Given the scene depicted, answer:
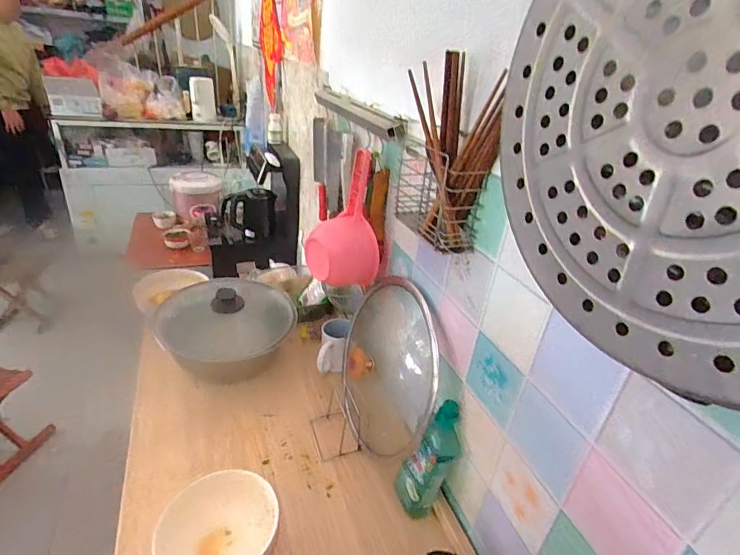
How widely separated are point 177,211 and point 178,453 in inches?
64.36

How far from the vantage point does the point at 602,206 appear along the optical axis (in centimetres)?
25.7

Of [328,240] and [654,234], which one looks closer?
[654,234]

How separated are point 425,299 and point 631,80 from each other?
485mm

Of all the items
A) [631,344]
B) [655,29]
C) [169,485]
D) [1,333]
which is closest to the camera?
[655,29]

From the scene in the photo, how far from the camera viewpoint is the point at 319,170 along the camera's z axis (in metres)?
1.124

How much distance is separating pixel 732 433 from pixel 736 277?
0.174 metres

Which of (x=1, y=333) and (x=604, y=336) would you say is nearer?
(x=604, y=336)

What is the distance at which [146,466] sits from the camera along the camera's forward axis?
0.718 metres

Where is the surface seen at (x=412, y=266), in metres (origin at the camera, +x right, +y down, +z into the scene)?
(0.074, -0.019, 0.739)

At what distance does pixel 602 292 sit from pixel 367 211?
590 millimetres

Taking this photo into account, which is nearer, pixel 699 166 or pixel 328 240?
pixel 699 166

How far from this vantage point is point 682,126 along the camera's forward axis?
211 mm

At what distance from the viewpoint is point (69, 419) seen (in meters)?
1.627

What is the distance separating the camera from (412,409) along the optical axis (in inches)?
29.17

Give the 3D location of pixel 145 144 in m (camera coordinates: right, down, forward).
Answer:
(-1.317, -0.781, 2.484)

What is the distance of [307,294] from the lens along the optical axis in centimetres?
113.2

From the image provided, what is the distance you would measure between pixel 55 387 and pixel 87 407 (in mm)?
166

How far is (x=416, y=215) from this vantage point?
0.602 m

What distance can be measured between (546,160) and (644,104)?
0.072 meters

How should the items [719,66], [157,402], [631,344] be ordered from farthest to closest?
[157,402] → [631,344] → [719,66]

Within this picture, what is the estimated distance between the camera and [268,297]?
1040 mm

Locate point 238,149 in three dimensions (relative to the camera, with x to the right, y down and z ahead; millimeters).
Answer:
(-801, -781, 2570)
